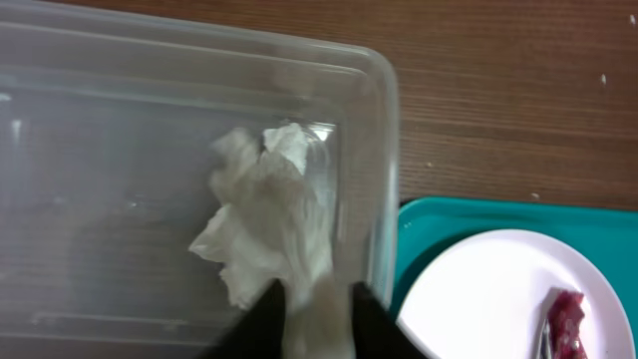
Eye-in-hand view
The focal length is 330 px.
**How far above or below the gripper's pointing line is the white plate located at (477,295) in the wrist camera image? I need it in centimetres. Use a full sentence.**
In the wrist view, the vertical jog that puts the tool tip in line with the white plate located at (477,295) is 12.3 centimeters down.

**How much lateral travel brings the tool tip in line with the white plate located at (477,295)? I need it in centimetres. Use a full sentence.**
The sideways correction needed to align the end effector with the white plate located at (477,295) is 12.5 centimeters to the right.

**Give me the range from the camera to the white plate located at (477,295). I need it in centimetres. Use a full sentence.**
The depth of the white plate located at (477,295) is 25.6 centimeters.

